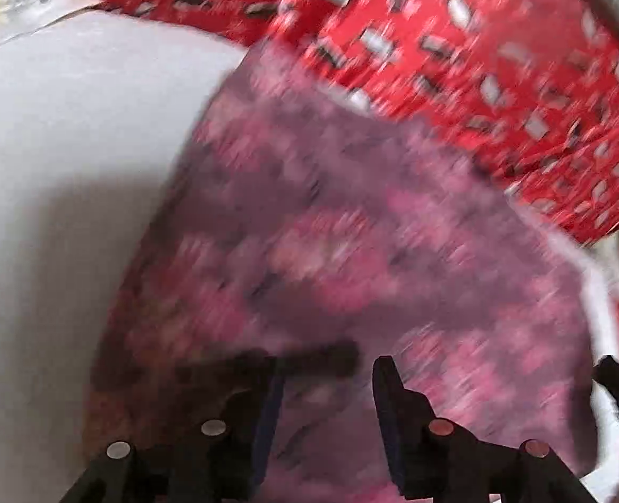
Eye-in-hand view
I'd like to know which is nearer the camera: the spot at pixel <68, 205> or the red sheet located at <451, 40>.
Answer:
The spot at pixel <68, 205> is in front.
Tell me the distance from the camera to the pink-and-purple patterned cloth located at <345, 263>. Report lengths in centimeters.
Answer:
Approximately 15.9 cm.
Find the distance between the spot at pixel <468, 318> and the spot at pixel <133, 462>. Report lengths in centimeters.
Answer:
They're about 18.1 cm apart.
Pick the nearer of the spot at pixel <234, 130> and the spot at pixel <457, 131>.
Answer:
Looks like the spot at pixel <234, 130>.
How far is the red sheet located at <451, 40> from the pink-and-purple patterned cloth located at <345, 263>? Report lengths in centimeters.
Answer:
Just about 29.1 cm.
